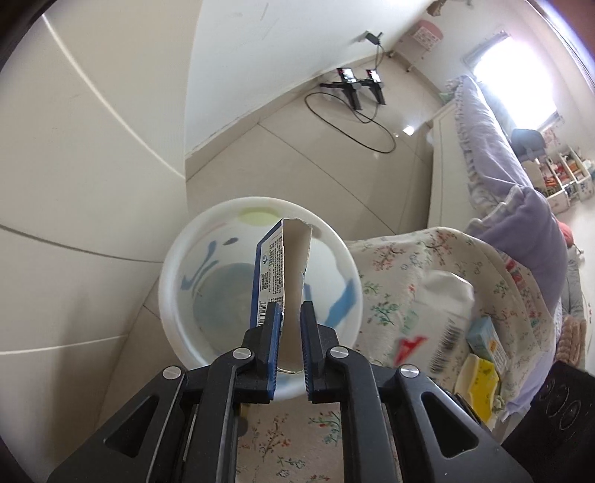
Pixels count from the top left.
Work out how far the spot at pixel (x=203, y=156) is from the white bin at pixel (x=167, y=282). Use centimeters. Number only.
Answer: 43.6
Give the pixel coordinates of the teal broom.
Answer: can't see any teal broom
